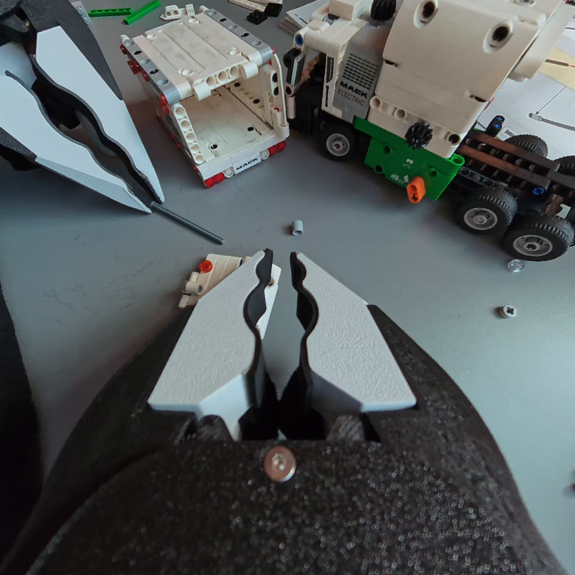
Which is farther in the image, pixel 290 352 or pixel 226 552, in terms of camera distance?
pixel 290 352

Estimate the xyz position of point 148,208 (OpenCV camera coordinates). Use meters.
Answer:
(-0.101, -0.057, 0.188)

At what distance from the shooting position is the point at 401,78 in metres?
0.14

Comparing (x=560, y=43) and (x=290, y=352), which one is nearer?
(x=290, y=352)

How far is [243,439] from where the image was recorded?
0.462 ft

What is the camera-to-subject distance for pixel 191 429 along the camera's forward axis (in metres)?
0.06

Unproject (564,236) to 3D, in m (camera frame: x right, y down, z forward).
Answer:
(0.153, -0.028, 0.148)

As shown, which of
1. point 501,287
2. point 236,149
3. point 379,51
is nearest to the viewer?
point 379,51

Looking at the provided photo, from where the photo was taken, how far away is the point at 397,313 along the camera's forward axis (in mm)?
164

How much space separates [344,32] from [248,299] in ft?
0.53

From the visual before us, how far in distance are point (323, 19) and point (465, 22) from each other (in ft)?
0.27

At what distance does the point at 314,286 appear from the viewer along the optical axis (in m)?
0.10

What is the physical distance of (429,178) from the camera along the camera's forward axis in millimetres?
167

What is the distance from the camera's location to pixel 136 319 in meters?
0.17

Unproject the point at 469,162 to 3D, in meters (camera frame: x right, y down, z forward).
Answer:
(0.117, -0.081, 0.170)

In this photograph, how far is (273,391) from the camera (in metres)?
0.15

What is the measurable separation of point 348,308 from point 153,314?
0.424ft

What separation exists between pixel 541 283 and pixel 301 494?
204 millimetres

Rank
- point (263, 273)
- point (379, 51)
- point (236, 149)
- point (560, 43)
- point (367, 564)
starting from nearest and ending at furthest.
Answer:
point (367, 564) → point (263, 273) → point (379, 51) → point (236, 149) → point (560, 43)

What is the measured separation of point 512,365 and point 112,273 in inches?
9.96

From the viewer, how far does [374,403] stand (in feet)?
0.21

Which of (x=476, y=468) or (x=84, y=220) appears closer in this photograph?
(x=476, y=468)

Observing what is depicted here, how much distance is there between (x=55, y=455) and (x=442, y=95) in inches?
10.66
